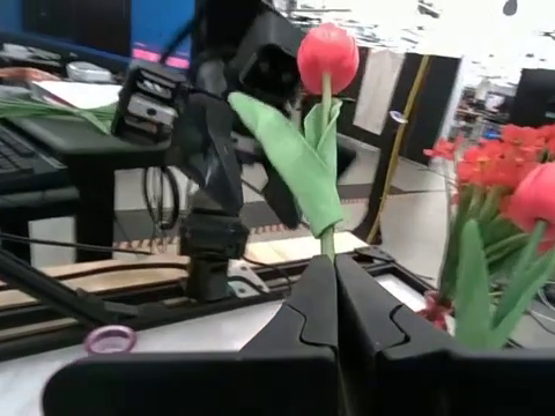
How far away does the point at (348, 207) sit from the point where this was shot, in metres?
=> ~3.427 m
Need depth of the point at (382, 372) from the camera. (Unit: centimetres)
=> ~5.9 cm
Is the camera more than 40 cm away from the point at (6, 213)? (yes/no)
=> yes
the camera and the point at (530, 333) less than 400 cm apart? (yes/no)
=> yes
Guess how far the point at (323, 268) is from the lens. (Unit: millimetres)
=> ~93 mm
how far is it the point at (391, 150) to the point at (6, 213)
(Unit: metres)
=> ~2.491 m
